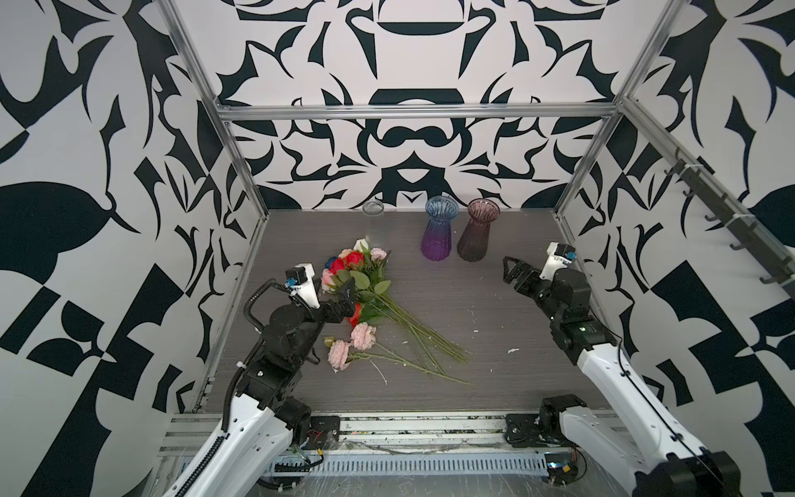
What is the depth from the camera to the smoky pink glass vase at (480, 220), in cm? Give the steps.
Opposite edges: (472, 241), (488, 199)
Real size ≈ 14.2 cm
Size in pixels = √((488 − 472)² + (241 − 199)²) = 45 px
Focal length ≈ 310 px
Distance = focal length × real size / size in pixels = 310 × 14.2 / 45 = 97.8 cm
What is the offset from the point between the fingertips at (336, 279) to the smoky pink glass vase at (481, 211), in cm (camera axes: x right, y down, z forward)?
41.1, -18.4, 26.2
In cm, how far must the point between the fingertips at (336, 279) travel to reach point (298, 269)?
12.9
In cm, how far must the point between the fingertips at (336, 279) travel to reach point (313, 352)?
16.6
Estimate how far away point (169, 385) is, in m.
0.78
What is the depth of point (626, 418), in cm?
47.4
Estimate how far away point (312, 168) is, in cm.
115.3
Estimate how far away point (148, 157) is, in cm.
70.8
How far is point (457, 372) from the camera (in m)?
0.85
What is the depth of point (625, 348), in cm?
93.8
